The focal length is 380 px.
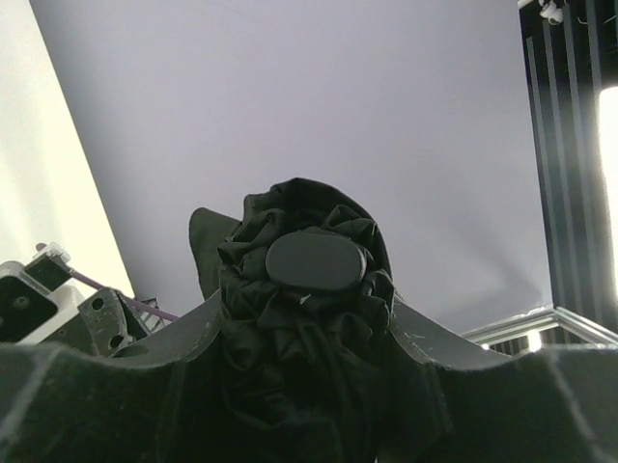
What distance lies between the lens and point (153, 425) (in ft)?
0.19

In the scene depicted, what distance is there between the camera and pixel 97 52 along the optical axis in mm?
729

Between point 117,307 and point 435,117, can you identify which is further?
point 435,117

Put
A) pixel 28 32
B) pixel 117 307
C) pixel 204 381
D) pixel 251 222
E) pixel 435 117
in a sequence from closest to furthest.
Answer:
pixel 204 381 < pixel 251 222 < pixel 117 307 < pixel 28 32 < pixel 435 117

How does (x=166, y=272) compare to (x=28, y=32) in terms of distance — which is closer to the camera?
(x=28, y=32)

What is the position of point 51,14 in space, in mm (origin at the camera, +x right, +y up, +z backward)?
(-487, 408, -709)

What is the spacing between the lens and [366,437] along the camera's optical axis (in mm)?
84

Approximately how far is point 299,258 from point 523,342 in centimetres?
99.5

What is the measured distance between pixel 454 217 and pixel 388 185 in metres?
0.17

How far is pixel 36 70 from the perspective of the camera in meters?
0.60

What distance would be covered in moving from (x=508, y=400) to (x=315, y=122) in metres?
0.77

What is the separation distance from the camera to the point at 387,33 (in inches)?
29.63

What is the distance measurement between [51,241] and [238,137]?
1.288 ft

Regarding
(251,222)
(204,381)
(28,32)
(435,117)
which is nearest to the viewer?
(204,381)

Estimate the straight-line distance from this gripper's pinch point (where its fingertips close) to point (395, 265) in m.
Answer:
0.73

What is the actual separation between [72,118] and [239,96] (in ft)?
1.09

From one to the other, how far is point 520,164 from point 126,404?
927 millimetres

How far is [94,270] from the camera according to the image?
0.62 m

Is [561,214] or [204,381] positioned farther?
[561,214]

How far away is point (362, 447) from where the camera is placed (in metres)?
0.08

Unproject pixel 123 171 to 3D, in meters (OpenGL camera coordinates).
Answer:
(-0.383, 0.123, -0.773)

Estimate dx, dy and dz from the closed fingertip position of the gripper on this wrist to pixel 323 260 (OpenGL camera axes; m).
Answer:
(0.005, 0.010, 0.053)

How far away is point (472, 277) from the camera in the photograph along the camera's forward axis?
86.5cm

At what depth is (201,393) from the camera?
0.08 metres

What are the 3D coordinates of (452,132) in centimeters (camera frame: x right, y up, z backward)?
(30.2, 20.9, -79.7)

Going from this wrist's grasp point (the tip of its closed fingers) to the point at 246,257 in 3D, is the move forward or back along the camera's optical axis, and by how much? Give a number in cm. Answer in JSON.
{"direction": "back", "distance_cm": 4.4}

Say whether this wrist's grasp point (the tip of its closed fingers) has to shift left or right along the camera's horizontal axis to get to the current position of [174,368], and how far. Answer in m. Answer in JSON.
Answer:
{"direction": "left", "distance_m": 0.020}
